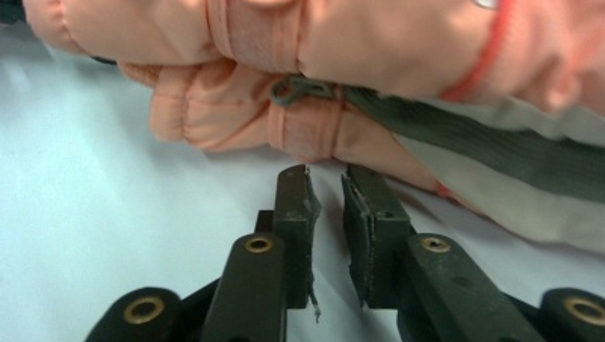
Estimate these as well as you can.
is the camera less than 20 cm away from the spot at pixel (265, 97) yes
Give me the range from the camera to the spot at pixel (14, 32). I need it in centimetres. ~17.9 cm
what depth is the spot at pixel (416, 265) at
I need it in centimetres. ~6.4 cm
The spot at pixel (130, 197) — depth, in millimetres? ~128 mm
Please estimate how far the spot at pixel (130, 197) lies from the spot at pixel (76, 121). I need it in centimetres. ~5.2 cm
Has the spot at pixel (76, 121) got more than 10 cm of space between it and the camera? yes
